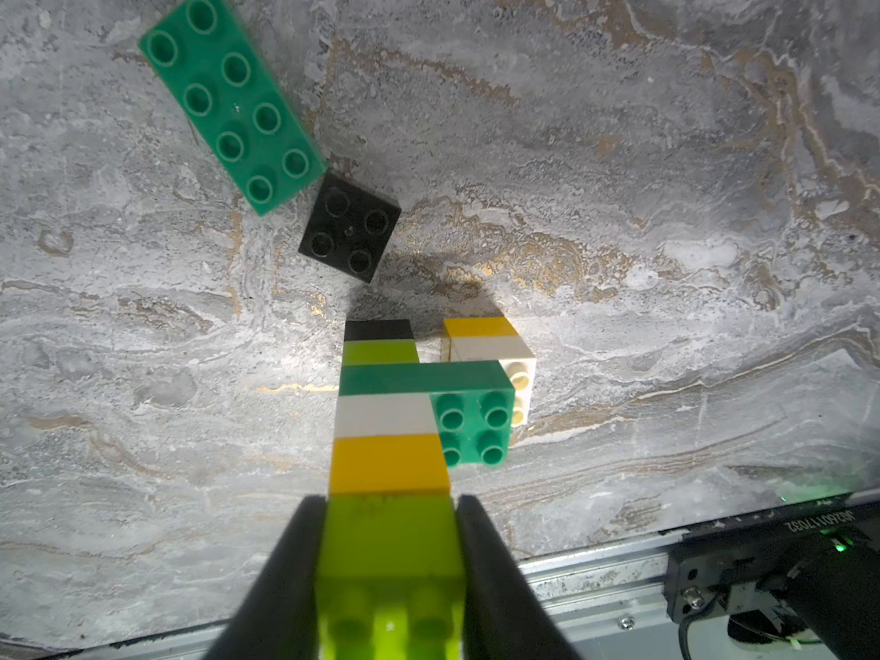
If the green brick located at (197, 47) were slid straight up to the top edge of the photo, would it still be in the right half?
Answer: No.
If the lime brick located at (361, 353) were nudged slightly to the right in the image, would the gap between it and the green brick located at (197, 47) in the photo shrink?
Answer: No.
In a Cartesian frame with y pointing up over the image, would subtracting the y of the lime brick located at (361, 353) from the y of the green brick located at (197, 47) give a positive or negative number?
Answer: Positive.
